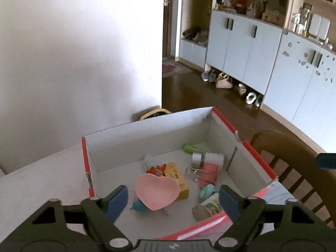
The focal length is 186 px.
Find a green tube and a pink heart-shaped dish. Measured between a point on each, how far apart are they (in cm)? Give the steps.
Green tube: at (193, 148), depth ≈ 42.8 cm
Pink heart-shaped dish: at (157, 190), depth ≈ 30.9 cm
Gap across the image ≈ 10.1 cm
Depth gap = 42.8 - 30.9 = 11.9 cm
Total distance = √(gap across the image² + depth gap²) = √(10.1² + 11.9²) = 15.6 cm
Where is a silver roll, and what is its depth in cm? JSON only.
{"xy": [207, 159], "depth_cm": 37.6}
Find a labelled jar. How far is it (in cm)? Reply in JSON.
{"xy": [207, 208], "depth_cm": 29.5}
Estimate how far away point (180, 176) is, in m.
0.353
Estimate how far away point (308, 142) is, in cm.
158.9
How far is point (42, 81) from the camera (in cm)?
77.0
